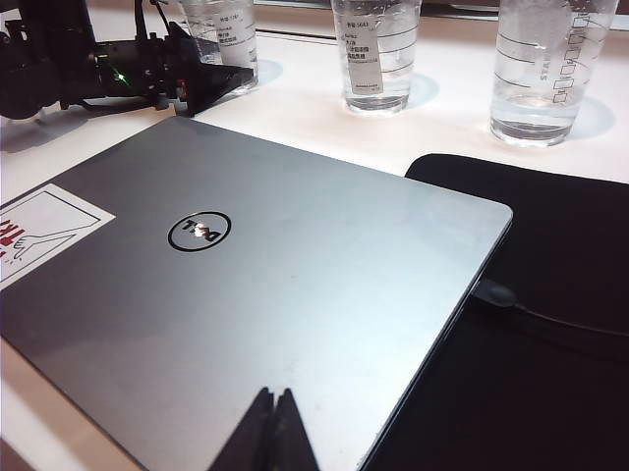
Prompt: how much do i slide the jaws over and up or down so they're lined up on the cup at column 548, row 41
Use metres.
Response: right 0.164; up 0.032

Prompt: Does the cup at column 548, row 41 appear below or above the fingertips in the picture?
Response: above

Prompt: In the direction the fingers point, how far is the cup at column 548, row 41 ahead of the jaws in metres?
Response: 0.282

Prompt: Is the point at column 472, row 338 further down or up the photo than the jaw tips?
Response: up

